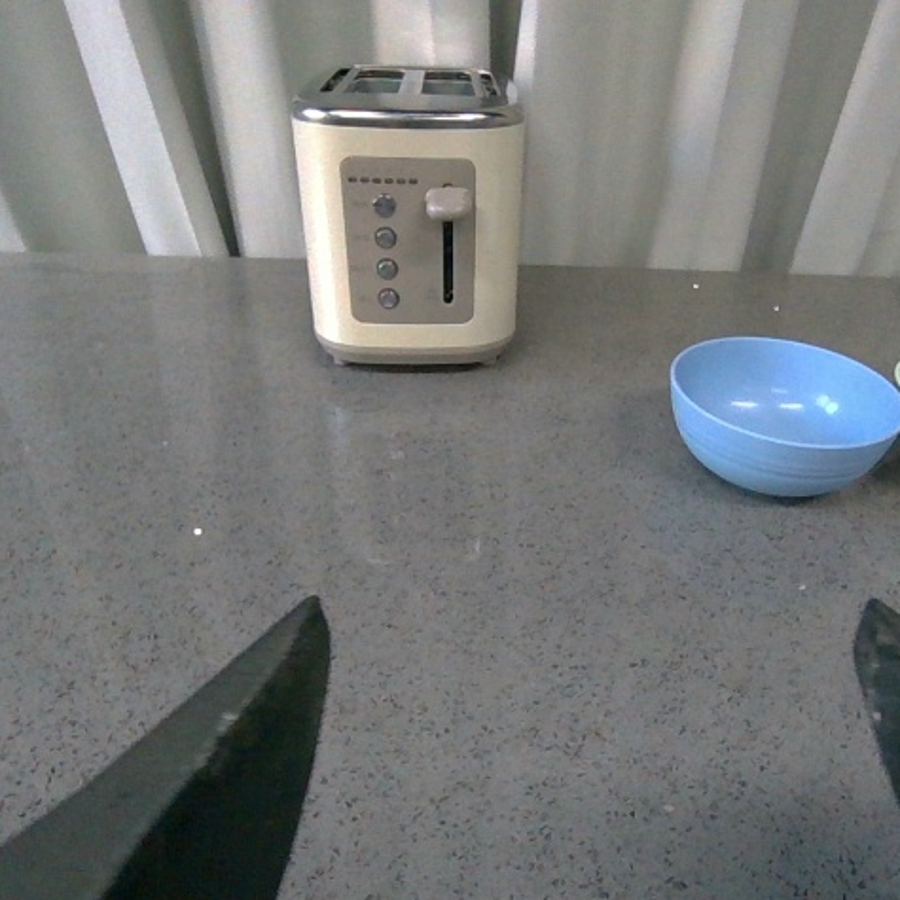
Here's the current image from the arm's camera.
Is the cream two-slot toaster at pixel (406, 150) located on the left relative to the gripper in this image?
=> Yes
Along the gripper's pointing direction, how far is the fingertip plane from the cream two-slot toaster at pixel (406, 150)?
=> ~0.419 metres
